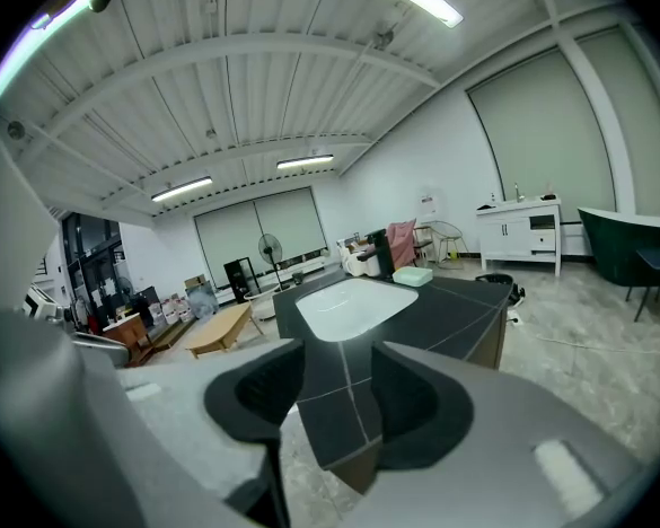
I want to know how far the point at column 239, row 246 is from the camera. 4.36 m
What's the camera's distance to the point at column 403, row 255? 2.30 m
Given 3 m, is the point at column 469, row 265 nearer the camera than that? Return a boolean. True
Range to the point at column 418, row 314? 0.34 m
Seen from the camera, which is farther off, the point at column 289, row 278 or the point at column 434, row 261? The point at column 289, row 278
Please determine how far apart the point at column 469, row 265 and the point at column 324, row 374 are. 2.76 m
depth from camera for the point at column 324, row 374 0.27 m
